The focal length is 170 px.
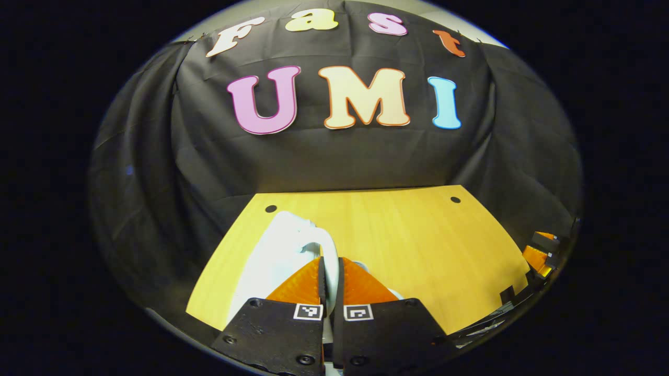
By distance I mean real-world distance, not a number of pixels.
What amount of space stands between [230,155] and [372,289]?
2.463 feet

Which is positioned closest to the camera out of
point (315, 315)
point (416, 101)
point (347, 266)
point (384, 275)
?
point (315, 315)

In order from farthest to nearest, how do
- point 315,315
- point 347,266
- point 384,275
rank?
point 384,275
point 347,266
point 315,315

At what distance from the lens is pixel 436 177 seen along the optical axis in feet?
2.157

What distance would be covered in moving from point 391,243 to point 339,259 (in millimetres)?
351

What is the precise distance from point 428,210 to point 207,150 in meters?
0.968

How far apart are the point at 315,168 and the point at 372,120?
0.314 meters

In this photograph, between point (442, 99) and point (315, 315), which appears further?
point (442, 99)

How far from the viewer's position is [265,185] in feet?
2.341

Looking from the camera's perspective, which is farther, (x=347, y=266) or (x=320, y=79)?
(x=320, y=79)

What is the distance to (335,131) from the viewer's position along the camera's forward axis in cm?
58.0

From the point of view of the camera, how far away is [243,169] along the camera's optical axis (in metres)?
0.659

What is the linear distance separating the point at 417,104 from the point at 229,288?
900 millimetres

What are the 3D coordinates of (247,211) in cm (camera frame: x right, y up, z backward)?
(-35.1, -9.7, -60.8)

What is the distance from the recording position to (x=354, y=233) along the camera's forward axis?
478mm

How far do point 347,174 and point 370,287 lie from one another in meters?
0.610

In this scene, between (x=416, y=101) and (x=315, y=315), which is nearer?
(x=315, y=315)

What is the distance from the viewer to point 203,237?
736mm

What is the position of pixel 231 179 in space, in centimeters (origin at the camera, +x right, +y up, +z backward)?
(-48.7, 5.5, -68.3)

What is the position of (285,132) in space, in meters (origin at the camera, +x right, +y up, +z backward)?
(-0.186, 0.249, -0.587)

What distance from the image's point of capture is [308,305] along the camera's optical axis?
0.209ft

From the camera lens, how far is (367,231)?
481 mm

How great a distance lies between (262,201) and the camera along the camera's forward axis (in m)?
0.668
